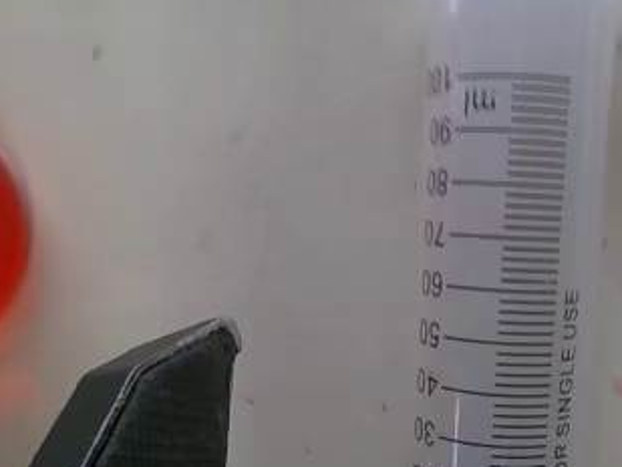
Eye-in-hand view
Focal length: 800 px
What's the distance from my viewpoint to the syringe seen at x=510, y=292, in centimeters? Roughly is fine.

14 cm

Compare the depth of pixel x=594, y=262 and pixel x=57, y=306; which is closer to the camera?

pixel x=594, y=262

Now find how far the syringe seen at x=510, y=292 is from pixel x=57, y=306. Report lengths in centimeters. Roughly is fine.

11 cm

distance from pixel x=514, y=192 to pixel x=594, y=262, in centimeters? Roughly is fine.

2 cm

